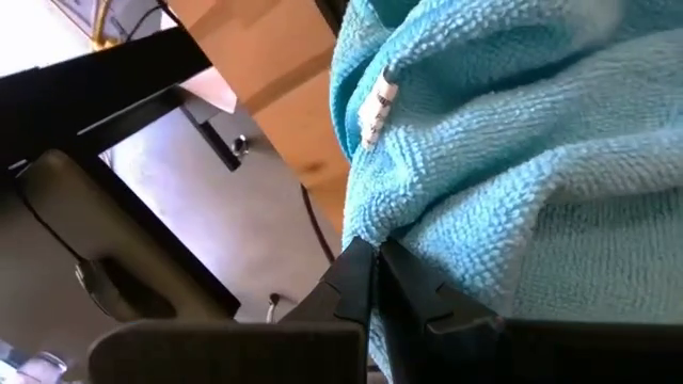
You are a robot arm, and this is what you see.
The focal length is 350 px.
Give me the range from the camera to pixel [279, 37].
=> Approx. 273 mm.
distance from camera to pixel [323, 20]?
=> Approx. 252 mm.
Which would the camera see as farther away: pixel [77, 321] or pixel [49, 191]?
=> Pixel [77, 321].
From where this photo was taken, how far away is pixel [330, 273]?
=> Approx. 79 mm.
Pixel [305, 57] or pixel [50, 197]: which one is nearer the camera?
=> Pixel [305, 57].
